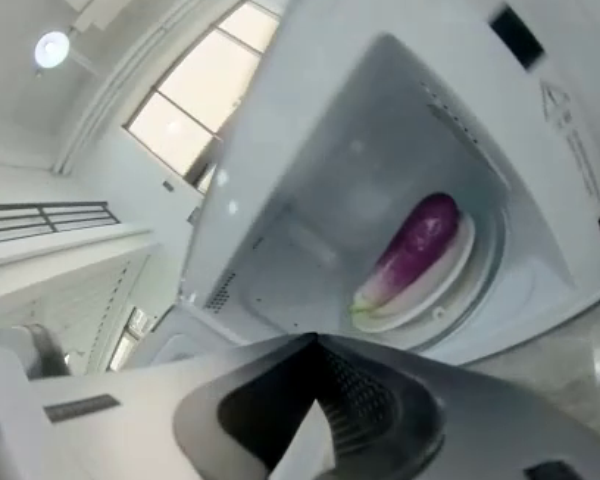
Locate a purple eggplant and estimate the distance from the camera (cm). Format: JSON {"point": [419, 245], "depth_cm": 20}
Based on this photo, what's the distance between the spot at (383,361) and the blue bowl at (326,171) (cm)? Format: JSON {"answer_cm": null}
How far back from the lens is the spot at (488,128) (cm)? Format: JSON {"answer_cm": 6}
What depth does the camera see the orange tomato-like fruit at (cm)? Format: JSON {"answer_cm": null}
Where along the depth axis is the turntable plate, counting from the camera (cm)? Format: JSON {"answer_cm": 17}
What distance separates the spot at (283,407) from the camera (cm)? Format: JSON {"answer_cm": 8}
